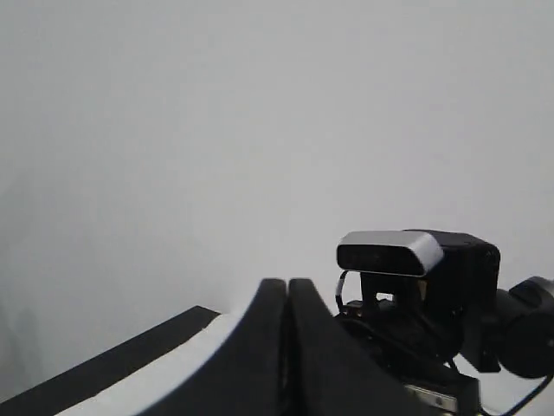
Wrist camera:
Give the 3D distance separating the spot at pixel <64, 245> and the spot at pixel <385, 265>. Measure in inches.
around 38.9 inches
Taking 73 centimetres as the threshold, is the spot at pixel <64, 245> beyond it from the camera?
yes
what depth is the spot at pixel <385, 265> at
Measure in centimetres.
around 29.9 centimetres
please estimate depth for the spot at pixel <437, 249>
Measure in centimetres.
around 30.0 centimetres
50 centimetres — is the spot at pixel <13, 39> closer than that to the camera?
no
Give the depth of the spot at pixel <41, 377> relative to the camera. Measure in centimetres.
around 113.9 centimetres
